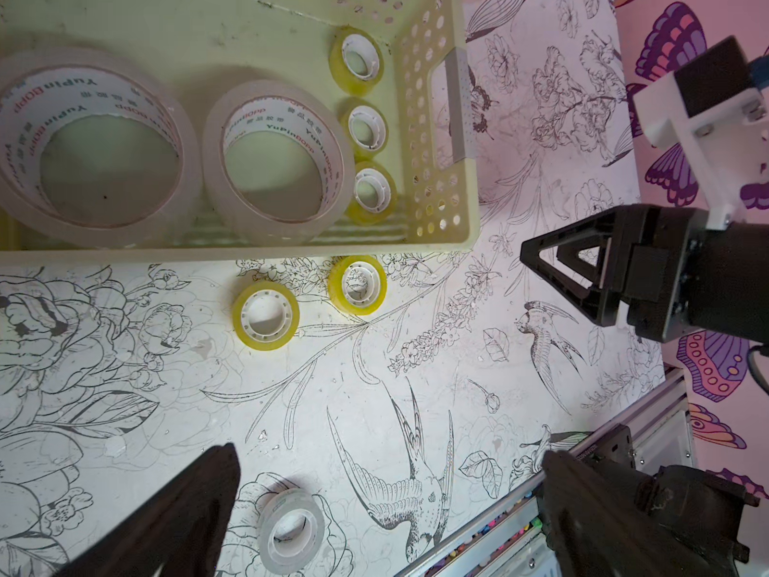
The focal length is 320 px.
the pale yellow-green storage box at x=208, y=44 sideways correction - left by 13.4 centimeters
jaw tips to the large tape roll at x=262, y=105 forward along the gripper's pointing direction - 18.5 centimeters
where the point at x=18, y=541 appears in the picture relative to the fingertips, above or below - below
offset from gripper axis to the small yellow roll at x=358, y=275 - left by 2.9 centimeters, then down by 3.7 centimeters
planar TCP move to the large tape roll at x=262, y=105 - left by 8.7 centimeters, then up by 9.0 centimeters
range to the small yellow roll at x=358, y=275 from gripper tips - 20.4 centimeters
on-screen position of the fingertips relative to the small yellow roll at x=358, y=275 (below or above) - below
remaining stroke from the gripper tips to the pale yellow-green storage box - 22.4 centimeters
